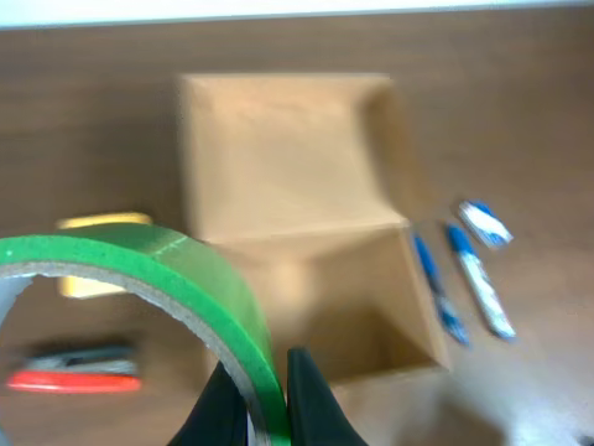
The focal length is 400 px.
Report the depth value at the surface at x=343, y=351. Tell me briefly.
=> The depth of the surface at x=343, y=351 is 0.429 meters.
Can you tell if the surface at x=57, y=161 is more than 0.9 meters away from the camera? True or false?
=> false
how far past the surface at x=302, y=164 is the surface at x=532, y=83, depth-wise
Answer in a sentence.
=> Along the viewing axis, the surface at x=532, y=83 lies beyond the surface at x=302, y=164 by 0.264 meters.
